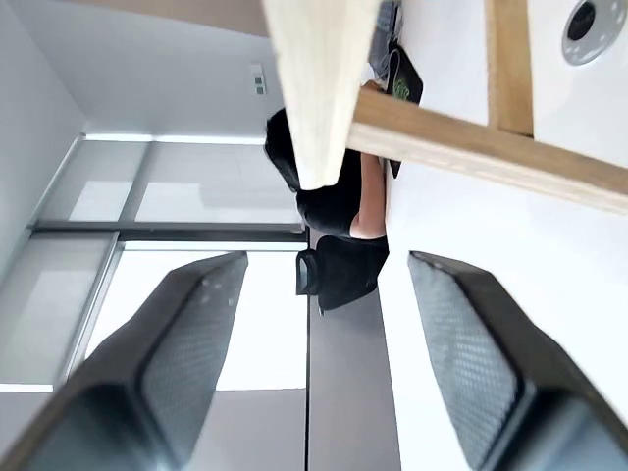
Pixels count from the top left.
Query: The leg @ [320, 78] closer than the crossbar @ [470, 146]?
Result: Yes
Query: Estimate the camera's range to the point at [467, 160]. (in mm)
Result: Its depth is about 93 mm.
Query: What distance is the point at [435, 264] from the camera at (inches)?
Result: Around 3.4 in.
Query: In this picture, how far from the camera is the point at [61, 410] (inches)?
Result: It's about 1.9 in away.
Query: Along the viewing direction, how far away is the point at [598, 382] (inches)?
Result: Looks like 8.9 in.
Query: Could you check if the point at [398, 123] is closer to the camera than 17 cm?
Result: Yes
